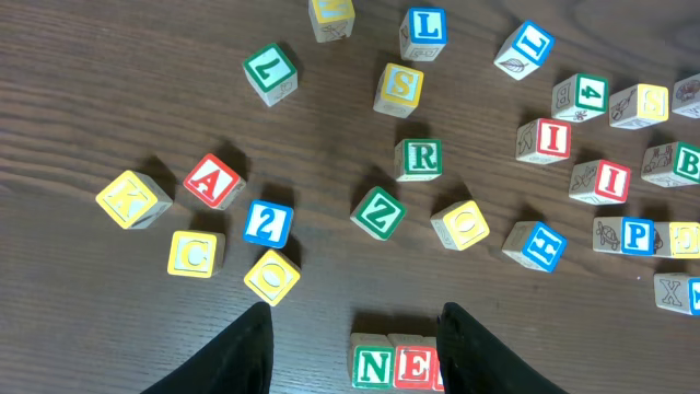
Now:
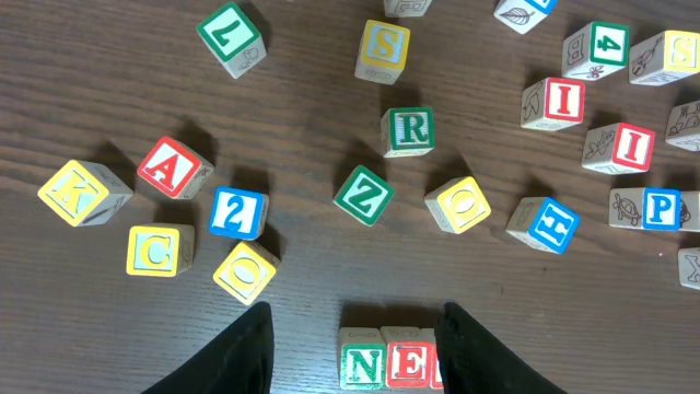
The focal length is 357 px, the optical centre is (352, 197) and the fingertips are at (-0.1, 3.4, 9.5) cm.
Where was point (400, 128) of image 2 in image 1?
[413, 155]
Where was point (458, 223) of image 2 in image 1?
[461, 241]
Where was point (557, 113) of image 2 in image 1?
[547, 149]
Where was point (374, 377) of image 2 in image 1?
[383, 377]
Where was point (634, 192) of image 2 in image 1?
[614, 220]
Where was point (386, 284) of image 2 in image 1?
[395, 294]
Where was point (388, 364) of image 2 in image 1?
[396, 366]
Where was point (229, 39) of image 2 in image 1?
[269, 74]
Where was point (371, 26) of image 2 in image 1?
[390, 69]
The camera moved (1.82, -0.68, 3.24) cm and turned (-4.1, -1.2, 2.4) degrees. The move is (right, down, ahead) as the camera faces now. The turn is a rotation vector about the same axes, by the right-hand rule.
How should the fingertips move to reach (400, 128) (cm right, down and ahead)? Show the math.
Match in image 1: (413, 155)
Lens distortion: small
Corrected for the turn = (413, 155) rotated by (4.1, 1.2, -2.4) degrees = (419, 126)
Parallax in x = 419 − 400 = 19 px
Pixels from centre = 419 − 352 = 67 px
Depth = (focal length × move right − pixels from centre × move ahead) ÷ parallax = (357 × 1.82 − 67 × 3.24) ÷ 19 = (649.74 − 217.08) ÷ 19 = 432.66 ÷ 19 = 22.8 cm
Right of the camera = (x − centre x) × depth ÷ focal length = (400 − 352) × 22.8 ÷ 357 = 3.1 cm
Down from the camera = (y − centre y) × depth ÷ focal length = (128 − 197) × 22.8 ÷ 357 = -4.4 cm
From the fingertips = (right, down, depth) − fingertips = (3.1, -4.4, 22.8) − (-0.1, 3.4, 9.5) = (3.2, -7.8, 13.3) cm
If I closed now, would that point be between the fingertips? no
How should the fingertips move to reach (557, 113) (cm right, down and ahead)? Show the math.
Match in image 1: (547, 149)
Lens distortion: small
Corrected for the turn = (547, 149) rotated by (4.1, 1.2, -2.4) degrees = (557, 113)
Parallax in x = 557 − 557 = 0 px, too small to triangulate
Depth by eye ≈ 24.7 cm
Right of the camera = (x − centre x) × depth ÷ focal length = (557 − 352) × 24.7 ÷ 357 = 14.2 cm
Down from the camera = (y − centre y) × depth ÷ focal length = (113 − 197) × 24.7 ÷ 357 = -5.8 cm
From the fingertips = (right, down, depth) − fingertips = (14.2, -5.8, 24.7) − (-0.1, 3.4, 9.5) = (14.3, -9.2, 15.2) cm
If I closed now, would that point be between the fingertips? no
